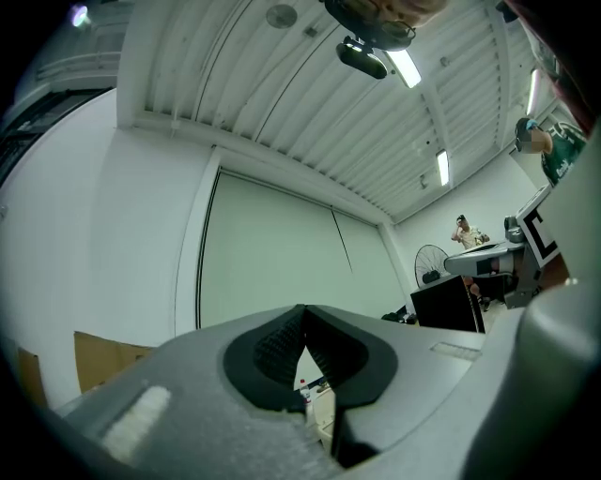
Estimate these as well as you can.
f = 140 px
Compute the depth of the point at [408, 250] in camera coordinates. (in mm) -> 3172 mm
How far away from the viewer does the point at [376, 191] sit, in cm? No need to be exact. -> 252 cm
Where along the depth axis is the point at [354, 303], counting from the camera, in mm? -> 1554 mm
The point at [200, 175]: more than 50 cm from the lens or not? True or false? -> true
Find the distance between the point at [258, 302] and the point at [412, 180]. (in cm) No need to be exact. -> 335 cm
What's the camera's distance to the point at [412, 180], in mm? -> 2325 mm
